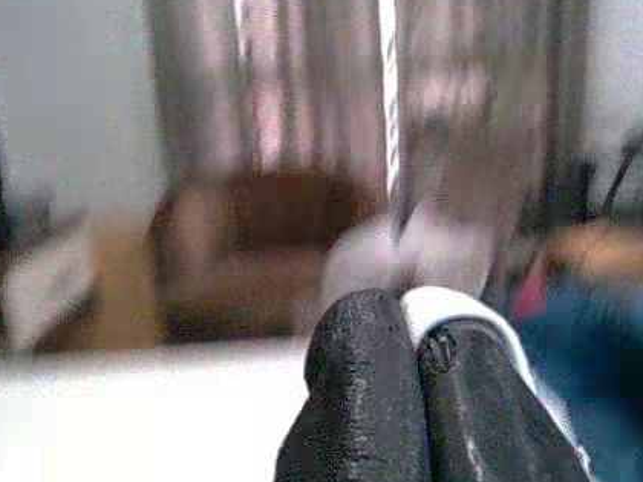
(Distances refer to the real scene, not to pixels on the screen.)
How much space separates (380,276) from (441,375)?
4.182 ft

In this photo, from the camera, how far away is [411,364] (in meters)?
0.076

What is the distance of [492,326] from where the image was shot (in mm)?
84

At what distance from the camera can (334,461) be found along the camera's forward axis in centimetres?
6.1

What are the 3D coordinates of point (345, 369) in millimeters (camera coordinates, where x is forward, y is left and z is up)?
(74, -3, -15)

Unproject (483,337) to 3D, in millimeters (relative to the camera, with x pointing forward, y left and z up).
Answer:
(80, -21, -13)

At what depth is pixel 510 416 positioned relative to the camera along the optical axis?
65mm

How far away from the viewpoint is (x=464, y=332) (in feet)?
0.266

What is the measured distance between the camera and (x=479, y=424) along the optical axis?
64mm

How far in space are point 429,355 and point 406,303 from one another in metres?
0.016

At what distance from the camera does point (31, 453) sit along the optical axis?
491mm

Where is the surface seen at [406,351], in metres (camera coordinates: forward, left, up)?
(0.079, -0.011, -0.014)

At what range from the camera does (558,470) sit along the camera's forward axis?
0.060 meters

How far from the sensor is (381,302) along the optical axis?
91 millimetres
